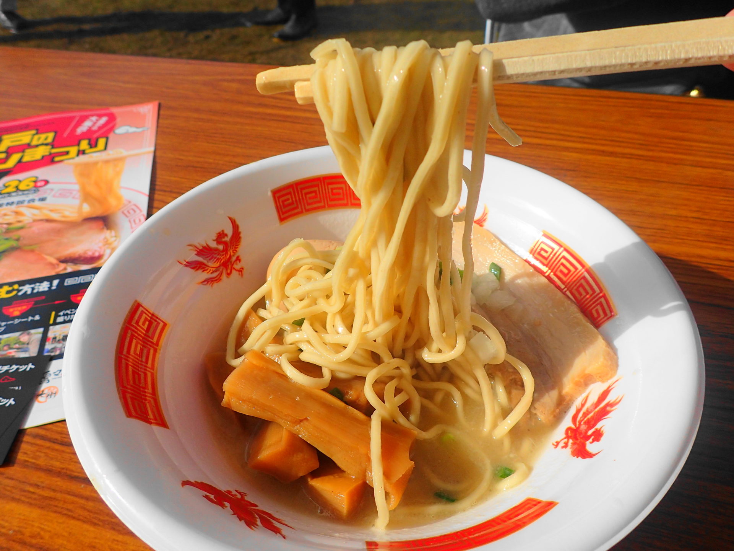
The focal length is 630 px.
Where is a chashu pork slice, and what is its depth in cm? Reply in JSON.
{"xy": [541, 328], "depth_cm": 18.0}
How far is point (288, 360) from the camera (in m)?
0.17
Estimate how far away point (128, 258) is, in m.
0.16
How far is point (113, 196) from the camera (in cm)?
24.1
